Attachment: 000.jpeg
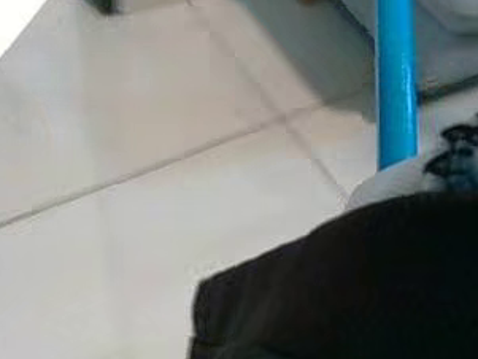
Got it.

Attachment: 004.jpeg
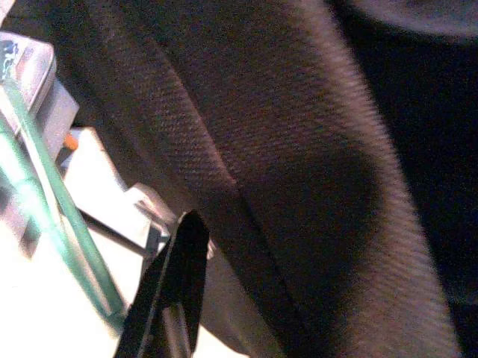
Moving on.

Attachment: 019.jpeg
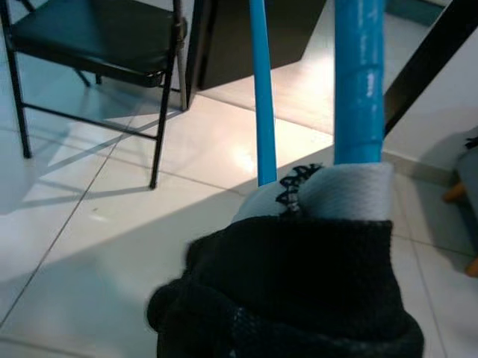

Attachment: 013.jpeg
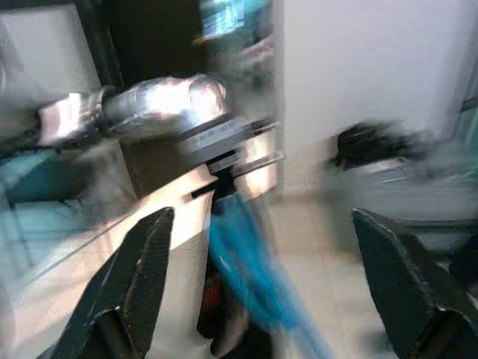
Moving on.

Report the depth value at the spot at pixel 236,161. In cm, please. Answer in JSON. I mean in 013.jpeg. {"result_cm": 31.5}
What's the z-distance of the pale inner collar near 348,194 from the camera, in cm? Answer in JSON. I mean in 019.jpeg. {"result_cm": 6.6}
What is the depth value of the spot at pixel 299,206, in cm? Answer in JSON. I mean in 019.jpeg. {"result_cm": 7.5}
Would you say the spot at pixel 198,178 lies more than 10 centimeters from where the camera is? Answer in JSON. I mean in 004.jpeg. {"result": false}
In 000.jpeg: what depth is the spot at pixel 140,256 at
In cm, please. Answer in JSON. {"result_cm": 100.4}
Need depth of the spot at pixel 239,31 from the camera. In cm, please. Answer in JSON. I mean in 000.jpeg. {"result_cm": 133.2}
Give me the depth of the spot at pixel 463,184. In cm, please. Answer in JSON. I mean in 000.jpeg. {"result_cm": 7.6}
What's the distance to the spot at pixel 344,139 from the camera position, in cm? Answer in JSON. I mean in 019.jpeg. {"result_cm": 7.3}
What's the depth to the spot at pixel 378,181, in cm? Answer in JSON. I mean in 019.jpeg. {"result_cm": 6.5}
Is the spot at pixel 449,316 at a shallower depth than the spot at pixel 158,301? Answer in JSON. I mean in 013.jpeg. {"result": true}
